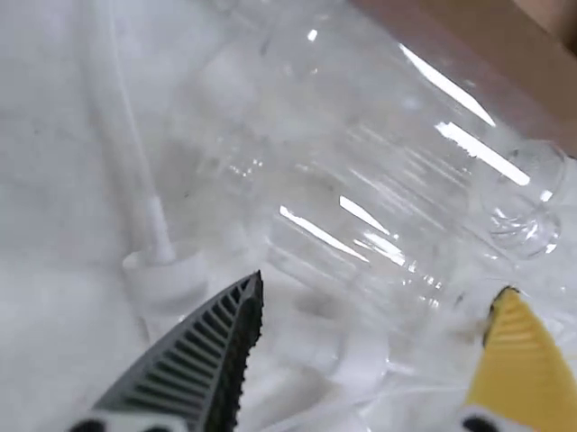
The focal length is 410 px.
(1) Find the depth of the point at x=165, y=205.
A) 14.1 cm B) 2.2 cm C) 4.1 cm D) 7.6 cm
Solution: A
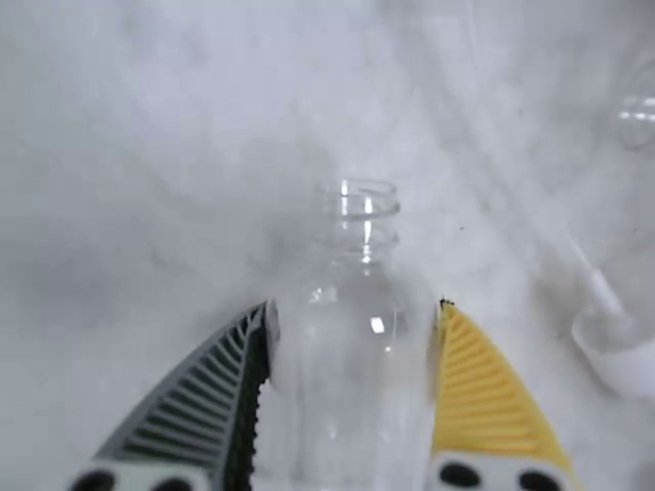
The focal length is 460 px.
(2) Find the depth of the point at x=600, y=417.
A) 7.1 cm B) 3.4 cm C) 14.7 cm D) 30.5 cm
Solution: C
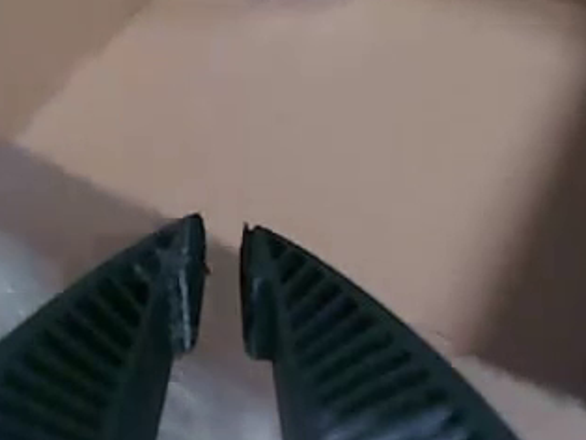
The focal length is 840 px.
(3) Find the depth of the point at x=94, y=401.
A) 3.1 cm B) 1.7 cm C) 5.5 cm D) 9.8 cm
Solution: D
